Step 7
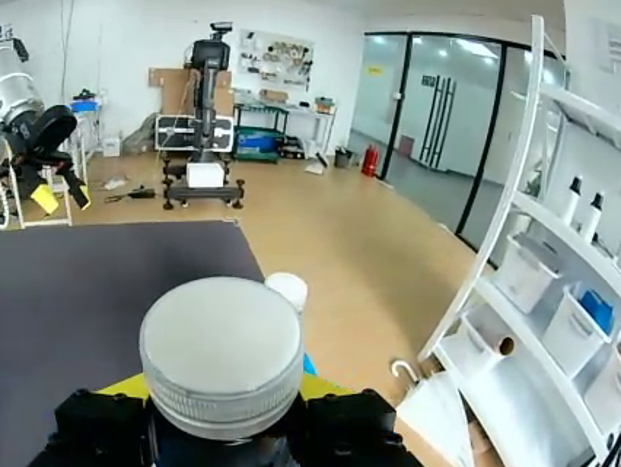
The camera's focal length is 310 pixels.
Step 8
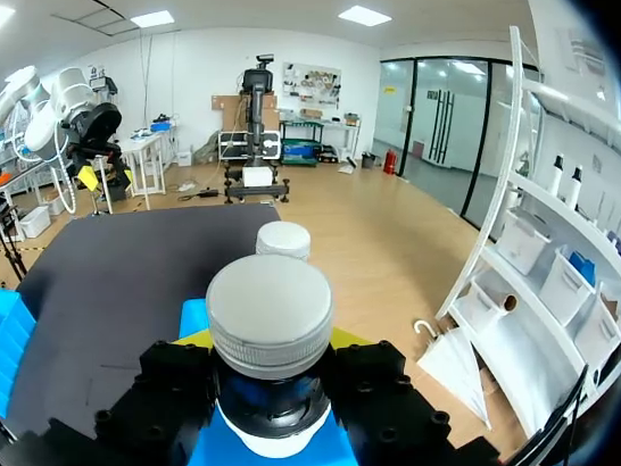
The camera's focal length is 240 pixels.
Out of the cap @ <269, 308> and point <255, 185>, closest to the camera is the cap @ <269, 308>.
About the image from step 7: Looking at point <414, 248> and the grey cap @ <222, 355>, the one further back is point <414, 248>.
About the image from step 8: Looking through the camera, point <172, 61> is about 9 feet away.
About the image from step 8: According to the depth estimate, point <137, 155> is 8 feet from the camera.
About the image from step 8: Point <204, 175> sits 10 feet from the camera.
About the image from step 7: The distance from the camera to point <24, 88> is 1 foot.
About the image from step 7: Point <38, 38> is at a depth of 7 feet.
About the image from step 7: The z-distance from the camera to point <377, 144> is 15 feet.
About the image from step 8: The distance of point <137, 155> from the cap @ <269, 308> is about 11 feet.
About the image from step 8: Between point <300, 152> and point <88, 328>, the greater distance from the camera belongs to point <300, 152>.
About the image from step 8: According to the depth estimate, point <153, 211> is 2 feet from the camera.
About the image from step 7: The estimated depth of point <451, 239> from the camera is 10 feet.
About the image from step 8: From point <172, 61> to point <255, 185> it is 10 feet.
